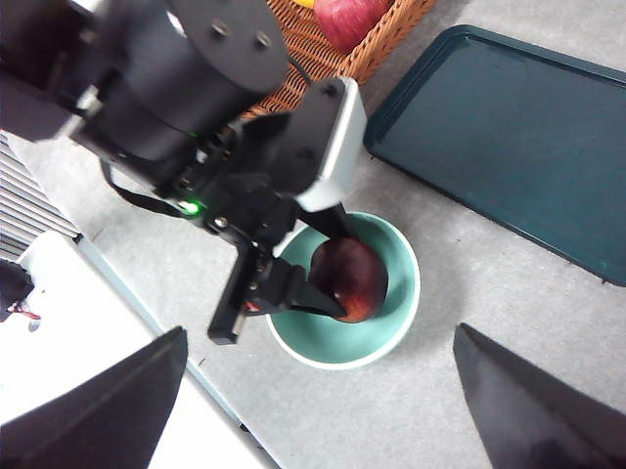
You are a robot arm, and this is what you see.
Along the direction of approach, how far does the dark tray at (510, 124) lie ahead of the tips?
About 28.5 cm
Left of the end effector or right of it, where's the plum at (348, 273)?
Right
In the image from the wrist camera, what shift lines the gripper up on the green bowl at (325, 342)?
0.3 cm to the right; 12.9 cm down
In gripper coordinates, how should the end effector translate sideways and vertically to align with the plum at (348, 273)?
1.9 cm to the right; 6.4 cm down
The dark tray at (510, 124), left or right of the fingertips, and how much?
16.2 cm to the right
